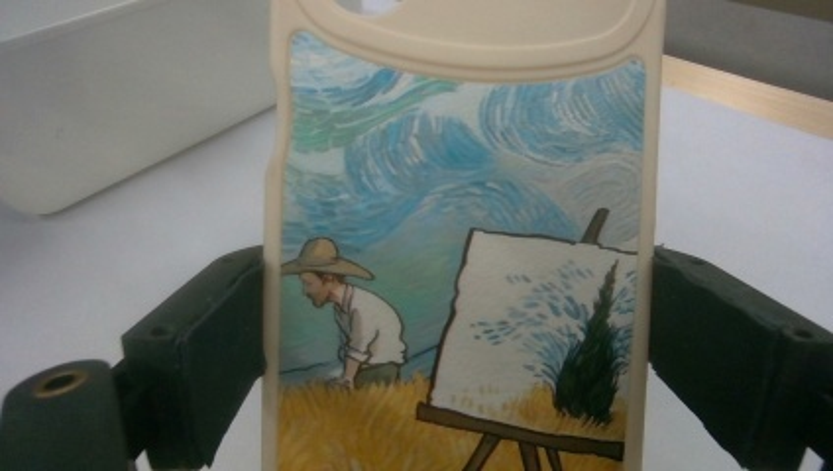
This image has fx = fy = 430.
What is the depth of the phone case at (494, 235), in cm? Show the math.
Actual size ~ 7.2 cm
Opposite edges: (265, 233), (650, 237)
Size in the image = sqrt((650 - 265)**2 + (237 - 233)**2) = 385 px
Distance = focal length * actual size / size in the image = 430 * 7.2 / 385 = 8.0 cm
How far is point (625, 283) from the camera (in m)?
0.079
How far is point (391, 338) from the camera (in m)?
0.076
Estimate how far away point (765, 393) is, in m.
0.060
